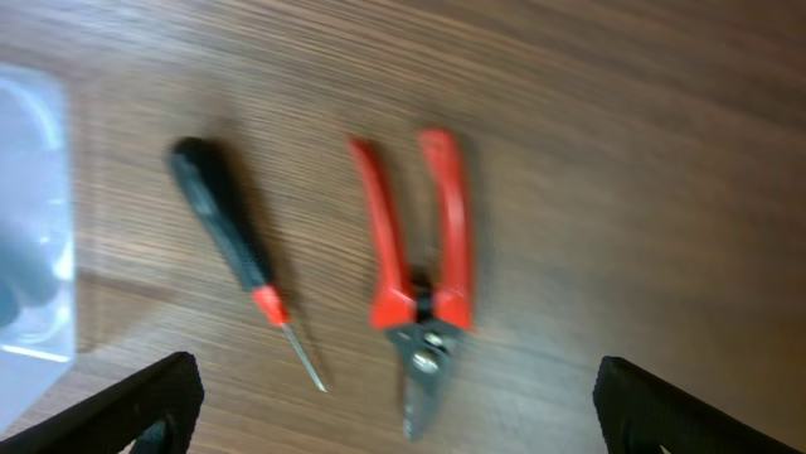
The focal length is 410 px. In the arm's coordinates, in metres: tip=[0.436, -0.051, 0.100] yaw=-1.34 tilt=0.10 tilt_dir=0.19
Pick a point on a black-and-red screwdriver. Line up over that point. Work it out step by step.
Black-and-red screwdriver: pixel (205, 180)
Going straight down, the gripper lands at: (399, 234)
Error right in the picture ≈ -0.085 m
Error up in the picture ≈ 0.025 m
Picture right, in the arm's axes = (cos(yaw), sin(yaw)) = (cos(-1.34), sin(-1.34)) = (0.229, -0.973)
Picture up, in the arm's axes = (-sin(yaw), cos(yaw)) = (0.973, 0.229)
Move = error right * picture right + error up * picture up = -0.085 * (0.229, -0.973) + 0.025 * (0.973, 0.229) = (0.005, 0.088) m
Goal = tip + move = (0.436, -0.051) + (0.005, 0.088) = (0.441, 0.037) m
Length of the move = sqrt(0.005^2 + 0.088^2) = 0.088 m
Lined up already (within 0.02 m)? 0.088 >= 0.02, so no
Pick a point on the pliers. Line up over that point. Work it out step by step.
Pliers: pixel (423, 315)
Going straight down, the gripper lands at: (399, 234)
Error right in the picture ≈ 0.012 m
Error up in the picture ≈ -0.044 m
Picture right, in the arm's axes = (cos(yaw), sin(yaw)) = (cos(-1.34), sin(-1.34)) = (0.229, -0.973)
Picture up, in the arm's axes = (-sin(yaw), cos(yaw)) = (0.973, 0.229)
Move = error right * picture right + error up * picture up = 0.012 * (0.229, -0.973) + (-0.044) * (0.973, 0.229) = (-0.040, -0.022) m
Goal = tip + move = (0.436, -0.051) + (-0.040, -0.022) = (0.396, -0.073) m
Length of the move = sqrt((-0.040)^2 + (-0.022)^2) = 0.046 m
Lined up already (within 0.02 m)? 0.046 >= 0.02, so no
